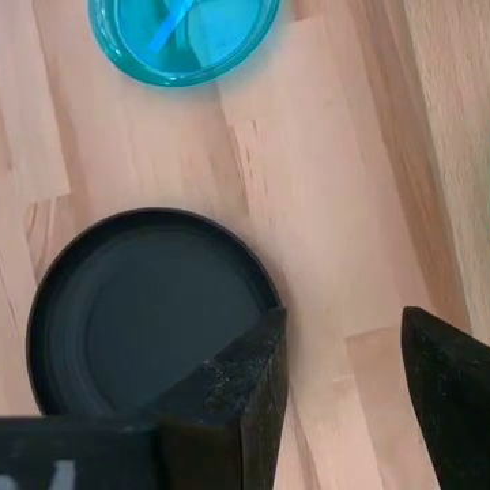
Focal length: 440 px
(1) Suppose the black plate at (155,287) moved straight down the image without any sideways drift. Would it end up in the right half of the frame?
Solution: no
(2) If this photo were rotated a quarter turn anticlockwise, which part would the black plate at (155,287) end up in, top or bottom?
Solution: bottom
